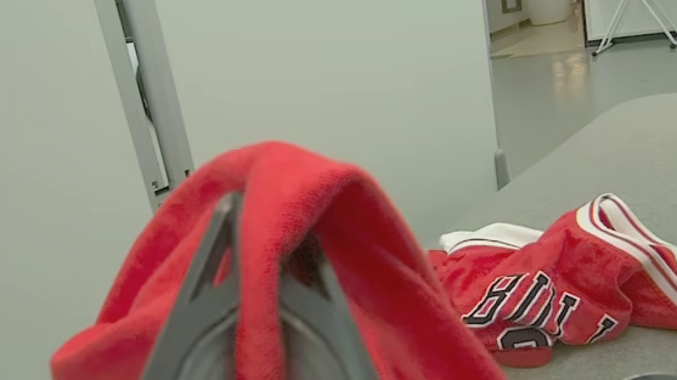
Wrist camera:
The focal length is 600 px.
Along the viewing direction, how far away is the spot at pixel (x=638, y=81), in centimeters? Leave out the unit.
292.5

Is the spot at pixel (x=628, y=45) set back farther from the camera than the spot at pixel (x=616, y=350)? Reply YES or NO.
YES

i need the depth for the spot at pixel (x=515, y=304)
Use centimeters. Leave out the unit.
49.0

Along the viewing direction, how far away is the spot at pixel (x=669, y=301), in centimeters? Leave out the unit.
49.3

how far is the spot at pixel (x=495, y=216) from the spot at pixel (x=616, y=350) in real life
Use centimeters. Leave out the unit.
29.3

camera to the spot at pixel (x=495, y=216) distance pls
Use centimeters. Leave out the unit.
77.6

Say how far the spot at pixel (x=638, y=81) is from the spot at pixel (x=646, y=46). Use centimeters. Leave out the unit.
88.0

